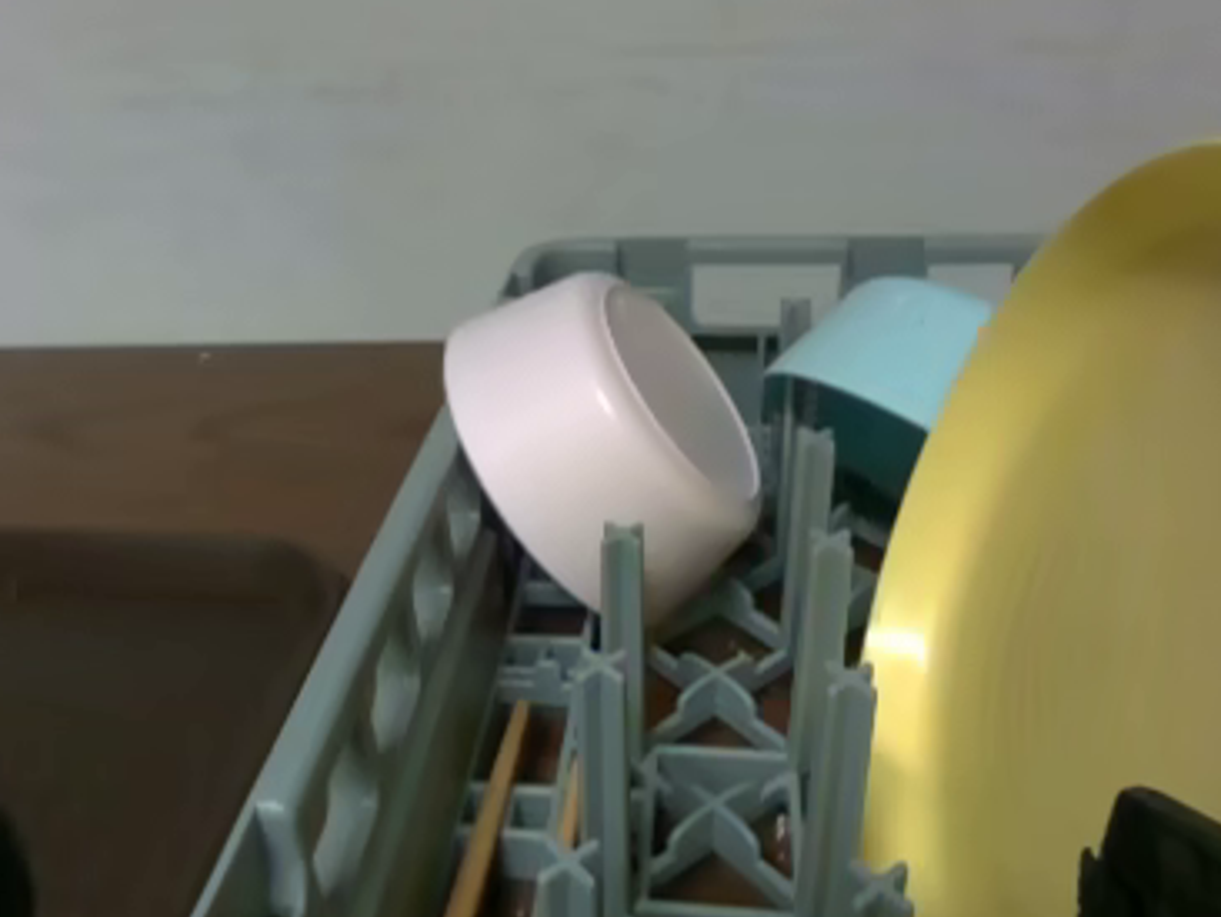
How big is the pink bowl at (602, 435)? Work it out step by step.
True size ≈ 10.3 cm
Opposite edges: (515, 305), (702, 585)
Size in pixels = sqrt((702 - 515)^2 + (585 - 305)^2) = 337 px
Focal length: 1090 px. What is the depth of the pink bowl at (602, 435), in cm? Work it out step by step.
Depth = focal length * true size / size in pixels = 1090 * 10.3 / 337 = 33.3 cm
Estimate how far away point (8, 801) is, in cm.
33.3
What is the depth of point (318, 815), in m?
0.21
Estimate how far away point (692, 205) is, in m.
0.57
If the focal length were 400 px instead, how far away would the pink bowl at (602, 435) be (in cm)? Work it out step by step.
Depth = focal length * true size / size in pixels = 400 * 10.3 / 337 = 12.2 cm
